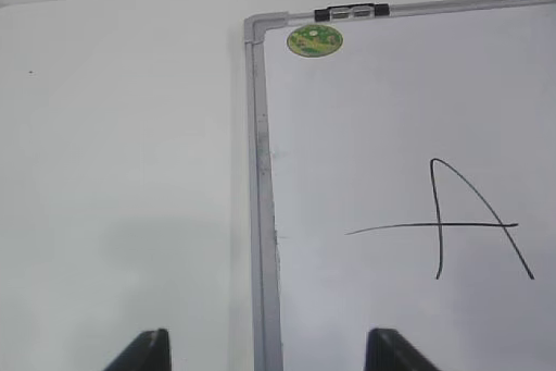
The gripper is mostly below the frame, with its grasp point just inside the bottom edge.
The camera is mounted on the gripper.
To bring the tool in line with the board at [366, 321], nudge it right.
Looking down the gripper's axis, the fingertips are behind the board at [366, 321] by 18.9cm.
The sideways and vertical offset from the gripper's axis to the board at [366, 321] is 6.4cm right and 10.2cm down.
